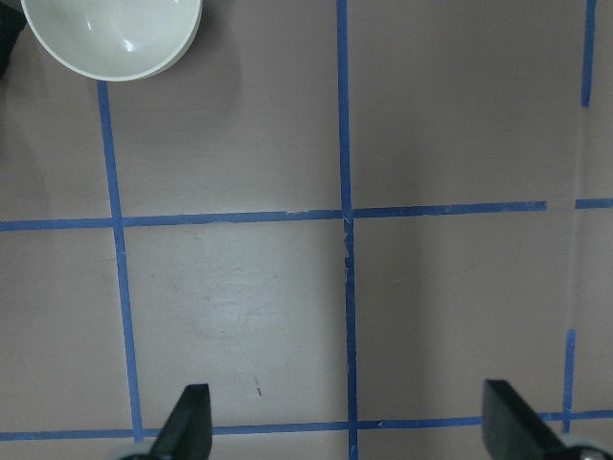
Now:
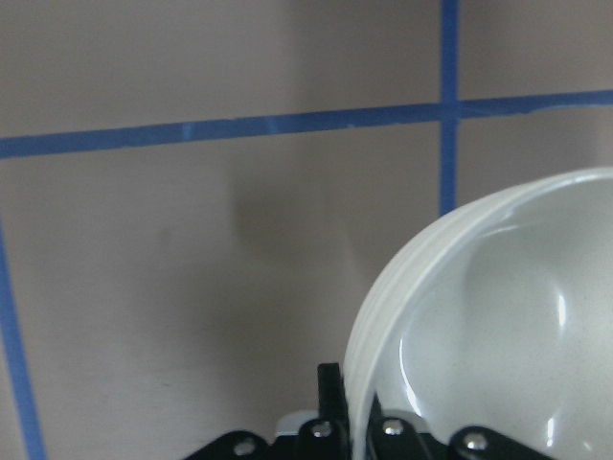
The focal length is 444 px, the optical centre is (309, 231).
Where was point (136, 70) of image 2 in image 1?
out of view
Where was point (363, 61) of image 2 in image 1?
out of view
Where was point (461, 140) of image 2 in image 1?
out of view
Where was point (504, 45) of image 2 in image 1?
out of view
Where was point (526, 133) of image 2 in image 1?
out of view
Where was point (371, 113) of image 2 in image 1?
out of view
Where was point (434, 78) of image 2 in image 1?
out of view
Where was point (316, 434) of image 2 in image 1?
on the gripper
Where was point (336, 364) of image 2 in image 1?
on the gripper
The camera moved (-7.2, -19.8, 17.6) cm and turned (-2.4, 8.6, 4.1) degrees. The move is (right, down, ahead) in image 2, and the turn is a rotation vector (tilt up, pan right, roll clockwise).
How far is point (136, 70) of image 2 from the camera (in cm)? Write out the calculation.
Match in image 1: out of view, so can't triangulate
Estimated depth ≈ 22.3 cm
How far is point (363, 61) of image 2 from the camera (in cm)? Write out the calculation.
Match in image 1: out of view, so can't triangulate
Estimated depth ≈ 23.9 cm
